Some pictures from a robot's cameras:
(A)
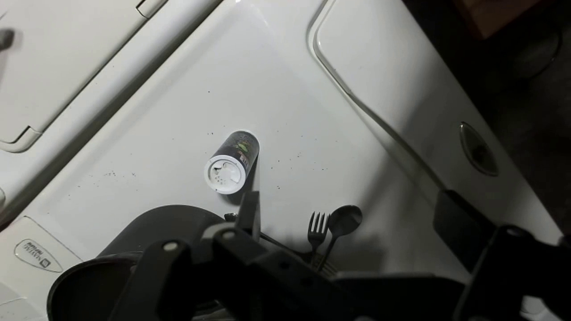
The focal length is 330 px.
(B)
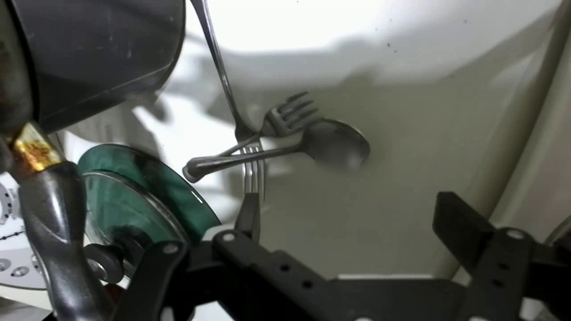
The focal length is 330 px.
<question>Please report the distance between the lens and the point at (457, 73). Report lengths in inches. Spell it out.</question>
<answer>seven inches</answer>
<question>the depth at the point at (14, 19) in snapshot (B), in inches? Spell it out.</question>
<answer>five inches</answer>
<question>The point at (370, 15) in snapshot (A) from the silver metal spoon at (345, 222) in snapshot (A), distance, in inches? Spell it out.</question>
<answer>ten inches</answer>
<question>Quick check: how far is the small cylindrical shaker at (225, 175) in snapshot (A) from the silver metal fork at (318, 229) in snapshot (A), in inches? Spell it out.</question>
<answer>seven inches</answer>
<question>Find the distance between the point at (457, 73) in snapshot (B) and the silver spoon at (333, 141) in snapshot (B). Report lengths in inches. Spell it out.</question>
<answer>three inches</answer>
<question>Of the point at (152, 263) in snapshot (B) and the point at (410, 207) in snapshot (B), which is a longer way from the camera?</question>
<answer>the point at (410, 207) in snapshot (B)</answer>
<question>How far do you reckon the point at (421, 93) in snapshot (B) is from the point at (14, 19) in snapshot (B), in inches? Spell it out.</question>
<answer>eight inches</answer>
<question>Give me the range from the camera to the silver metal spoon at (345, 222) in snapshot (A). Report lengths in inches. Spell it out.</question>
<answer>seventeen inches</answer>
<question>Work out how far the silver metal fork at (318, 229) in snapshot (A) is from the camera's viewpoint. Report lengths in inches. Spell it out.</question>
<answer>seventeen inches</answer>
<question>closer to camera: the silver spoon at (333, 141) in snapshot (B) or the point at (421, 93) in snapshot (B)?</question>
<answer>the point at (421, 93) in snapshot (B)</answer>
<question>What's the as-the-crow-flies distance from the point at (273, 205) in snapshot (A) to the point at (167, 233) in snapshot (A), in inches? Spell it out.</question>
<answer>five inches</answer>
